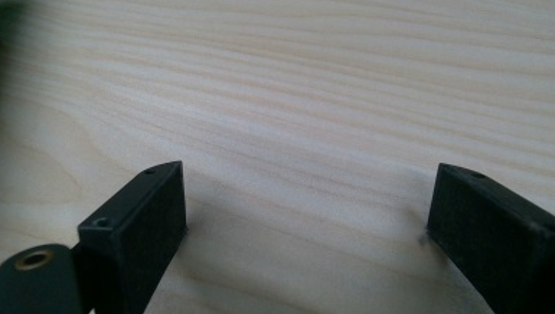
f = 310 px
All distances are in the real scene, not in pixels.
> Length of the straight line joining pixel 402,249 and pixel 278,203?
4.2 cm
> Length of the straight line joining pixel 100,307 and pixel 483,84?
15.3 cm
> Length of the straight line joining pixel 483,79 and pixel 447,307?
9.6 cm
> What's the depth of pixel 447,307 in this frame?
9.0 cm
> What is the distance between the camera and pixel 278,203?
10.6 cm
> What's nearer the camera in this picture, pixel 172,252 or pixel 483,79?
pixel 172,252
